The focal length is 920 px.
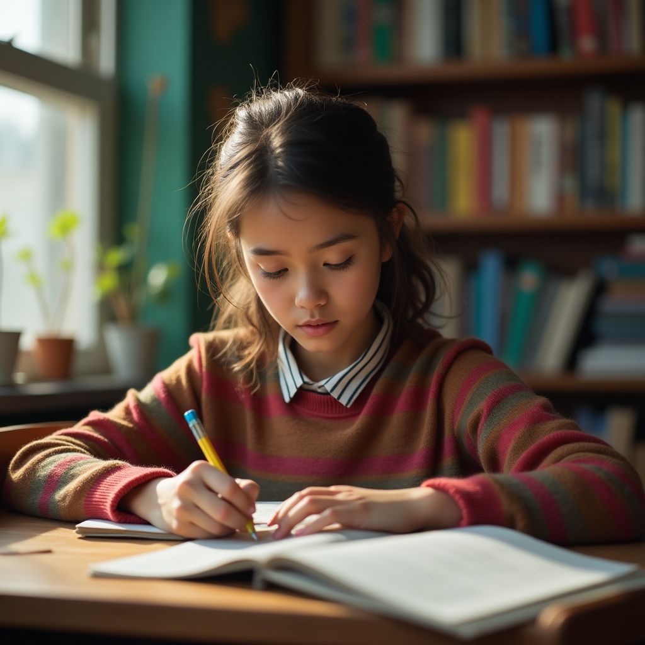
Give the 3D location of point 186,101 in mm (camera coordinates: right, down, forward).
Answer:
(-329, -537, 2227)

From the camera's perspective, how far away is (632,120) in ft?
8.23

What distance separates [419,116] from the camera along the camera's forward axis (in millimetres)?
2822

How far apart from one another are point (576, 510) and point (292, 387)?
53 cm

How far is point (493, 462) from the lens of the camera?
1.15 metres

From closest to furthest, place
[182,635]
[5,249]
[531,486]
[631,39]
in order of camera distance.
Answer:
1. [182,635]
2. [531,486]
3. [5,249]
4. [631,39]

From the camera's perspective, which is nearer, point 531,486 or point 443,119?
point 531,486

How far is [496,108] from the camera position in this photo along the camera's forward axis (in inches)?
111

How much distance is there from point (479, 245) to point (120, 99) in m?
1.17

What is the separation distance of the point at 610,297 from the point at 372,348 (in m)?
1.35

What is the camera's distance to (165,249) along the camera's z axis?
225 cm

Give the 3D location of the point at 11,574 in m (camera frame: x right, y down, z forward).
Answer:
(-0.27, 0.22, 0.78)

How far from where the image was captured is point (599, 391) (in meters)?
2.54

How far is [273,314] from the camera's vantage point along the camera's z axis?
1.21m

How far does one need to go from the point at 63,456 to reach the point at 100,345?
1.12 metres

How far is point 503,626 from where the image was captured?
0.61 m

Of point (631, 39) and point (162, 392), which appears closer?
point (162, 392)

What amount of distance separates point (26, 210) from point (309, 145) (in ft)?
3.54

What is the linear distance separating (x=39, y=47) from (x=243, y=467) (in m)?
1.24

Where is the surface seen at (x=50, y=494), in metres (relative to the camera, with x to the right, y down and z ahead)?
(-0.32, 0.20, 1.08)

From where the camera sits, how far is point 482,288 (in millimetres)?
2627

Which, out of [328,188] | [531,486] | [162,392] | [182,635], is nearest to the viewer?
[182,635]
